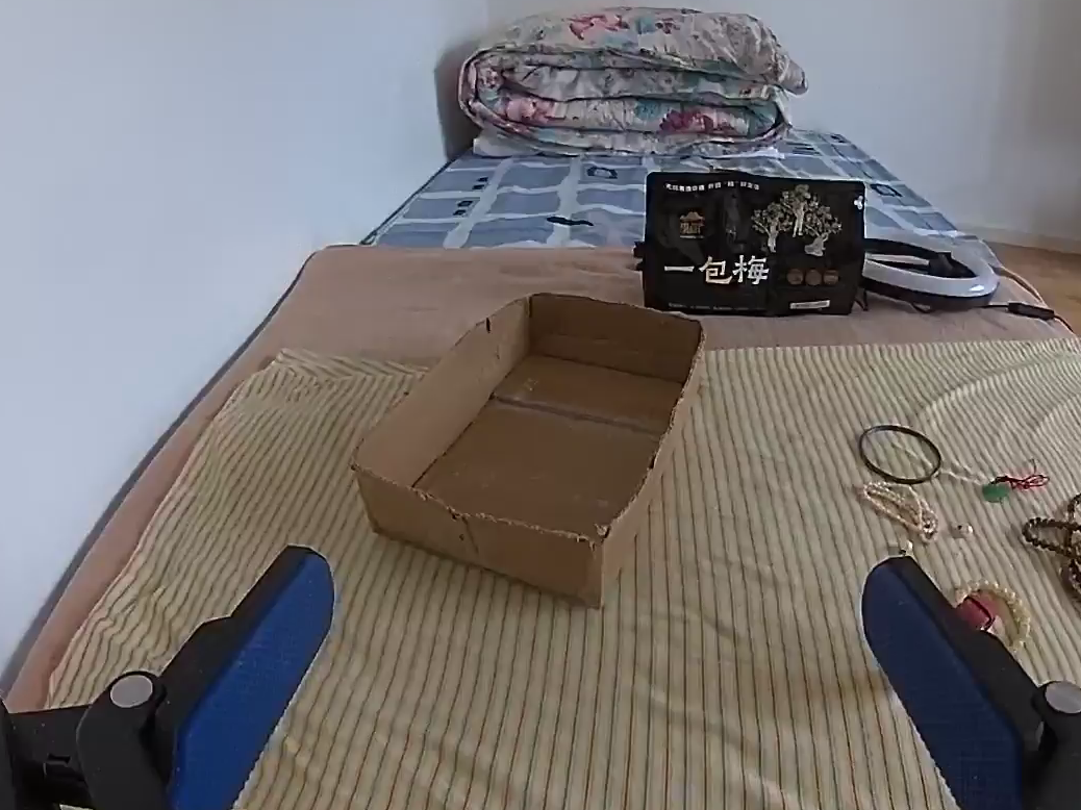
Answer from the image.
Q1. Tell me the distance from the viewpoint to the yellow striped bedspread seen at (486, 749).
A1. 277 millimeters

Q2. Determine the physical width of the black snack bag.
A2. 146 millimeters

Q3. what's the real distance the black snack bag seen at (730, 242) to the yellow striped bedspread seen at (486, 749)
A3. 522 millimeters

